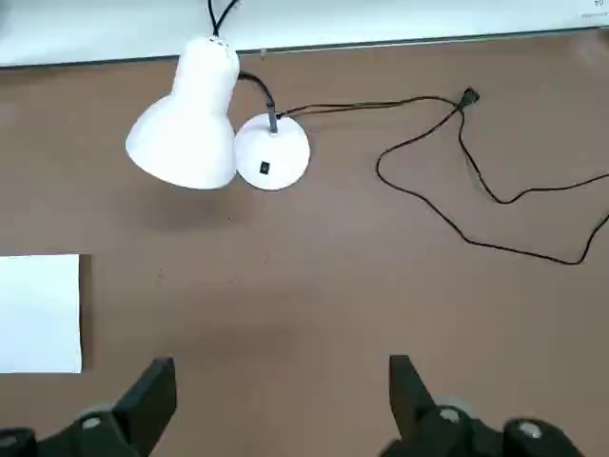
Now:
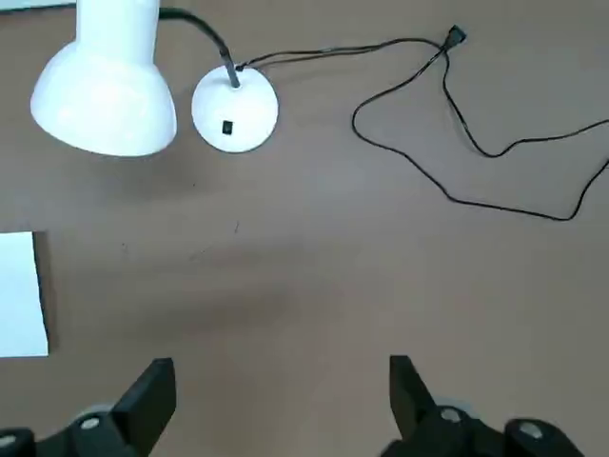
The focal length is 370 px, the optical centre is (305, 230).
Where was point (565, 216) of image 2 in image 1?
[574, 261]
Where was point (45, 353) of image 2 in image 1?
[78, 370]
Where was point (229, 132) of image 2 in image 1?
[266, 172]
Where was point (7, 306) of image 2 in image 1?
[48, 322]
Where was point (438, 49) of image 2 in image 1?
[454, 107]
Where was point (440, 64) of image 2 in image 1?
[456, 119]
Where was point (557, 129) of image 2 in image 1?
[563, 180]
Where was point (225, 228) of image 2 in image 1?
[256, 259]
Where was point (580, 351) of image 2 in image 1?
[595, 395]
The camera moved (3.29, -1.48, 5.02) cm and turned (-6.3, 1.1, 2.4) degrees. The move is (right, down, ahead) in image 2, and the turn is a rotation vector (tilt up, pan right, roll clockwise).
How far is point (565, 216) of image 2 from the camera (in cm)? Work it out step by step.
Same point in image 1: (574, 261)
Lens distortion: small
With the camera's turn undone = (574, 261) rotated by (6.3, -1.1, -2.4) degrees = (563, 209)
Shift in y = 209 - 216 = -7 px, too small to triangulate
Estimated depth ≈ 62.3 cm
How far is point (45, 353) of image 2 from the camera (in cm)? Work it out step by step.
Same point in image 1: (78, 370)
Lens distortion: small
With the camera's turn undone = (78, 370) rotated by (6.3, -1.1, -2.4) degrees = (82, 336)
Shift in x = 82 - 45 = 37 px
Pixels from centre = 82 - 305 = -223 px
Depth = (focal length × move right - pixels from centre × move ahead) / shift = (370 × 3.29 - (-223) × 5.02) / 37 = (1217.3 - (-1119.46)) / 37 = 2336.76 / 37 = 63.2 cm
